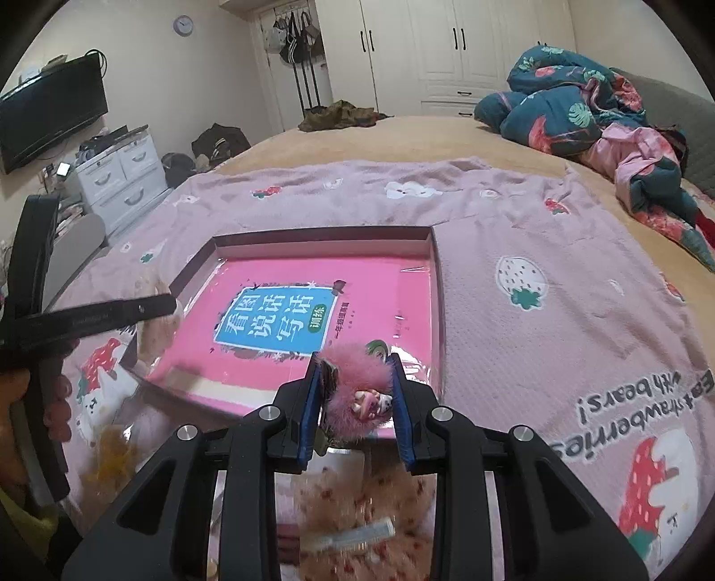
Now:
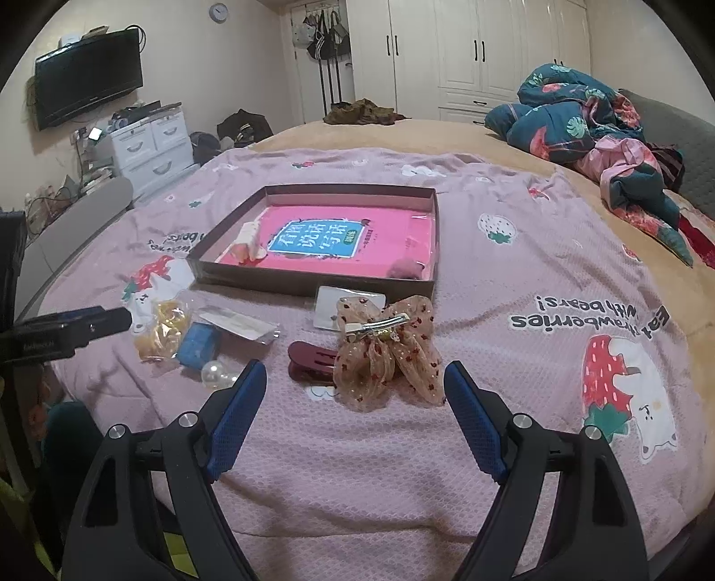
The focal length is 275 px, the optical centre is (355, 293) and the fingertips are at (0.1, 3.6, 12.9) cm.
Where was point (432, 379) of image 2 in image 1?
out of view
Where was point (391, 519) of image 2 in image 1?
out of view
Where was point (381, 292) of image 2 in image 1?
[358, 449]
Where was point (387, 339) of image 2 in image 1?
[361, 555]
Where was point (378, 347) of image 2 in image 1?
[349, 566]
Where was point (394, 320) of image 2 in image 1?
[371, 531]
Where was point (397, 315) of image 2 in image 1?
[376, 521]
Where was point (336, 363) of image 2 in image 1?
[299, 568]
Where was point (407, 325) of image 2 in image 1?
[391, 539]
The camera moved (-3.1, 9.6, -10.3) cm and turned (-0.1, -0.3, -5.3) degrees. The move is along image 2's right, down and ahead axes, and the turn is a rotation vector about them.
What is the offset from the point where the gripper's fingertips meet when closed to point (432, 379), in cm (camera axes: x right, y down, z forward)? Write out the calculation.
In image 1: out of view, so can't triangulate
Depth by eye ≈ 17.6 cm
Right of the camera ≈ 5.3 cm
Down from the camera ≈ 5.9 cm
Offset = (right, down, depth) − fingertips = (5.3, 5.9, 17.6) − (0.1, 3.6, 12.9) = (5.2, 2.3, 4.7) cm
Is that point where the fingertips would close? no
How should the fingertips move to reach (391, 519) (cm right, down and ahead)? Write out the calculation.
In image 1: out of view, so can't triangulate
Depth by eye ≈ 12.0 cm
Right of the camera ≈ 2.2 cm
Down from the camera ≈ 13.3 cm
Offset = (right, down, depth) − fingertips = (2.2, 13.3, 12.0) − (0.1, 3.6, 12.9) = (2.1, 9.7, -0.9) cm
Is that point where the fingertips would close? no
